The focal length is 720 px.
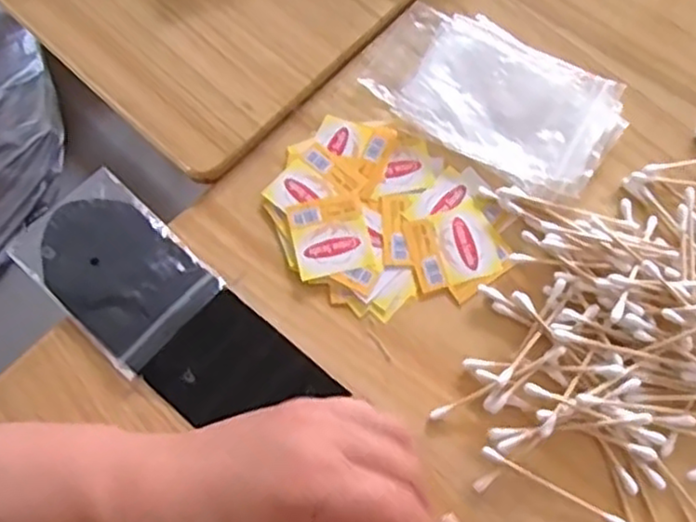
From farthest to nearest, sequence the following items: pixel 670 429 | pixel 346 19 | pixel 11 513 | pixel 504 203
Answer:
pixel 346 19, pixel 504 203, pixel 670 429, pixel 11 513

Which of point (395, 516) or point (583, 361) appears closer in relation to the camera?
point (395, 516)

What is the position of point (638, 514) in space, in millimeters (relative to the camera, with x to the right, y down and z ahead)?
(131, 114, 322)

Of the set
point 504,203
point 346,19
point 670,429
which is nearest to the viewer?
point 670,429

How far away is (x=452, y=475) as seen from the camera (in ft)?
1.094

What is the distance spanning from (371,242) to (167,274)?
0.343ft

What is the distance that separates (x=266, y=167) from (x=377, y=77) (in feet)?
0.266

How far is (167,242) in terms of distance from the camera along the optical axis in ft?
1.242

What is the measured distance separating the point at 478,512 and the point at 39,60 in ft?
2.841

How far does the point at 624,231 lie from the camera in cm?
35.8

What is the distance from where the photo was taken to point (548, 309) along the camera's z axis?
13.66 inches

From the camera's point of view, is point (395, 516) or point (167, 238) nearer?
point (395, 516)

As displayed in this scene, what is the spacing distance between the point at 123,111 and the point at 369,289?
0.167 m

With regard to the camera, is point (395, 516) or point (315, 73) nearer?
point (395, 516)

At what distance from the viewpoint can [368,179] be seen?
38.4 centimetres

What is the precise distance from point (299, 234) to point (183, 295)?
65mm

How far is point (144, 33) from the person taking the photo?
427mm

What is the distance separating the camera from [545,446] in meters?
0.329

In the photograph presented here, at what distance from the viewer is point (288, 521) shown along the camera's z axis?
0.875 ft

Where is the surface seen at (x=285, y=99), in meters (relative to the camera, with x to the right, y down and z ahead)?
(-0.034, -0.089, 0.401)

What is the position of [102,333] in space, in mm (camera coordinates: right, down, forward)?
(-123, 37, 369)

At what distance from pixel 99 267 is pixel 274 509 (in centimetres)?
17.3

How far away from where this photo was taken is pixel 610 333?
341 millimetres
